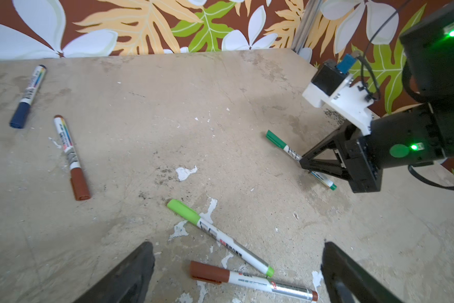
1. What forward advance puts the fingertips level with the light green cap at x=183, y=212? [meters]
0.097 m ahead.
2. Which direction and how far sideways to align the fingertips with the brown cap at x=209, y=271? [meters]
0.027 m to the left.
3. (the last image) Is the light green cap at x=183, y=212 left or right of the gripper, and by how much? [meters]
About 0.063 m to the left, I think.
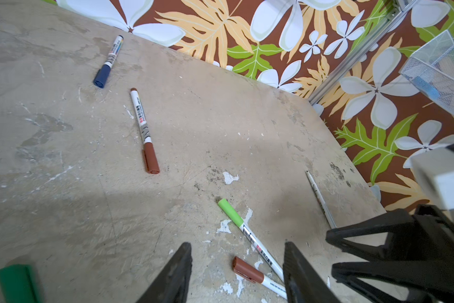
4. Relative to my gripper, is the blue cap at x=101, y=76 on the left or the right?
Left, judging by the image.
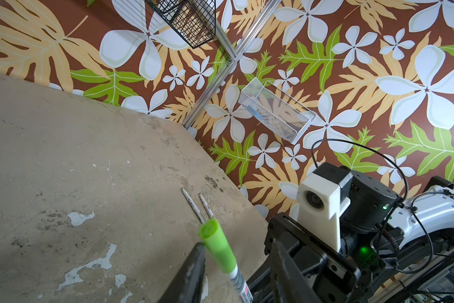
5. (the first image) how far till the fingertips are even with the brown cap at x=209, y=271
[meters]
0.049 m ahead.
